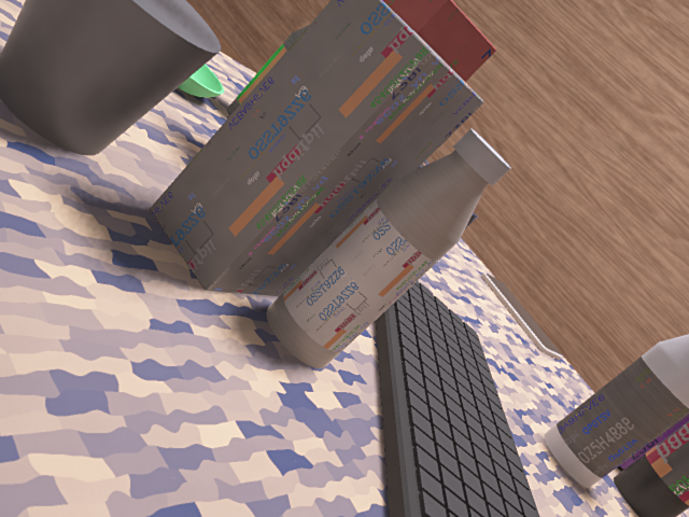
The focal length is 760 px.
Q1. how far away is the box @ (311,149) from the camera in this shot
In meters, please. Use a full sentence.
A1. The depth of the box @ (311,149) is 0.380 m.

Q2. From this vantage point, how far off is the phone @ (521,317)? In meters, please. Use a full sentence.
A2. Along the camera's viewing axis, the phone @ (521,317) is 0.990 m out.

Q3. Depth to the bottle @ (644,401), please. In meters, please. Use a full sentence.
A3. Relative to the camera, the bottle @ (644,401) sits at a depth of 0.634 m.

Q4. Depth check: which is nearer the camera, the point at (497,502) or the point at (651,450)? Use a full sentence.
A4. Out of the point at (497,502) and the point at (651,450), closest to the camera is the point at (497,502).

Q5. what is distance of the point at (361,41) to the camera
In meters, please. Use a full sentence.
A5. From the lens, the point at (361,41) is about 0.373 m away.

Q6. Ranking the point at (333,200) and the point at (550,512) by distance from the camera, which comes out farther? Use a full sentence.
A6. Of the point at (333,200) and the point at (550,512), the one with the larger depth is the point at (550,512).

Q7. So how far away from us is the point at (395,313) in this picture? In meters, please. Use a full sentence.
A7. From where the picture was taken, the point at (395,313) is about 0.573 m away.

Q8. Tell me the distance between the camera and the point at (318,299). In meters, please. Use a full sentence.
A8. The point at (318,299) lies at roughly 0.416 m from the camera.

